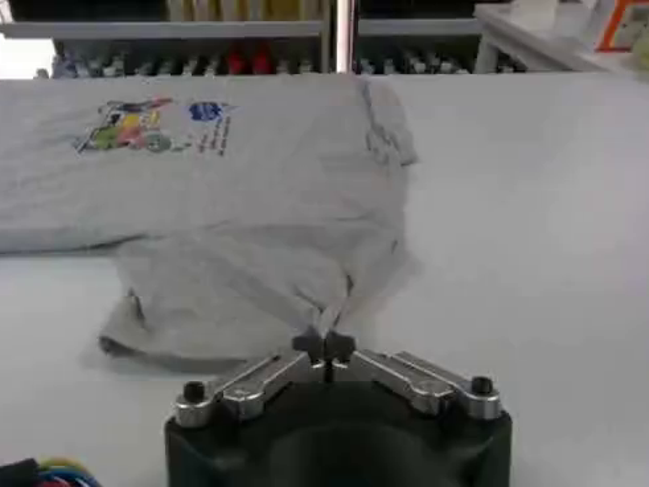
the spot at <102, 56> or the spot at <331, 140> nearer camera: spot at <331, 140>
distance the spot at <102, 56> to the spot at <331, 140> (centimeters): 130.7
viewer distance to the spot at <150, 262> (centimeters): 27.6
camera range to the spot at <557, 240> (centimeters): 30.9
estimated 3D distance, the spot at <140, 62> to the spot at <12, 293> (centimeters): 136.5
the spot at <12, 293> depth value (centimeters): 25.5
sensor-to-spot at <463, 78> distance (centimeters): 60.0
